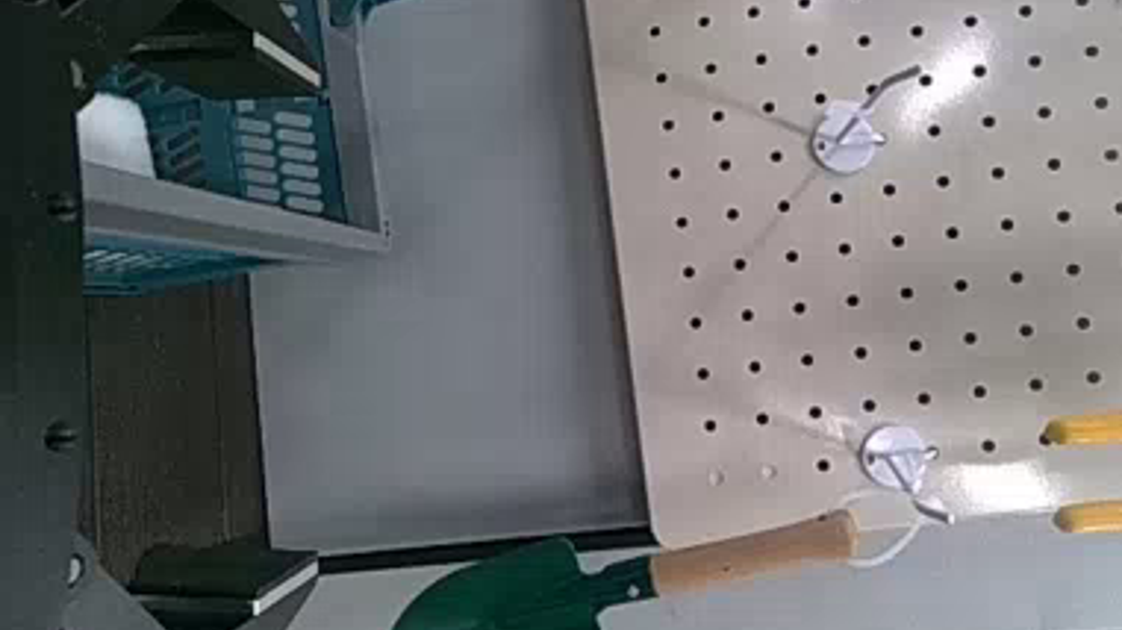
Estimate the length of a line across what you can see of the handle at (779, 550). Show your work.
True span ≈ 8.2 cm
Edge pixels: (655, 580), (856, 532)
Span in pixels = √((856 - 655)² + (580 - 532)²) = 207 px
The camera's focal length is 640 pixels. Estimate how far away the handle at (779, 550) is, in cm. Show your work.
Depth = focal length · true span / span in pixels = 640 · 8.2 / 207 = 25.4 cm
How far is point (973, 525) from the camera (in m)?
0.360
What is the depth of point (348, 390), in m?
0.415
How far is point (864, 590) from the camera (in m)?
0.367
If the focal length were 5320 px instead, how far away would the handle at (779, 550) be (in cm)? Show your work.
Depth = focal length · true span / span in pixels = 5320 · 8.2 / 207 = 210.7 cm
